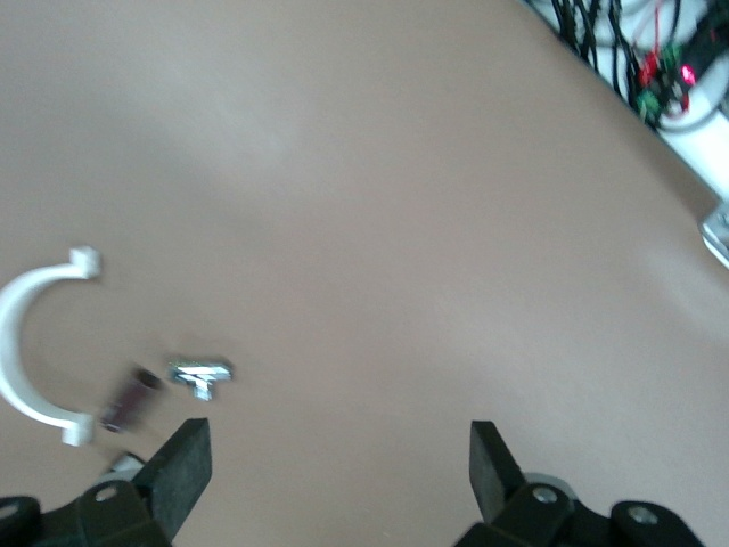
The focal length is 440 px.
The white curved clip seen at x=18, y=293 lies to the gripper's left.
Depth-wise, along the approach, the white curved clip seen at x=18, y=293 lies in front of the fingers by 10.9 inches.
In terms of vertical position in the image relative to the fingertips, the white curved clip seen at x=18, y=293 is further up.
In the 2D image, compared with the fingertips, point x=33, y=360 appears higher.
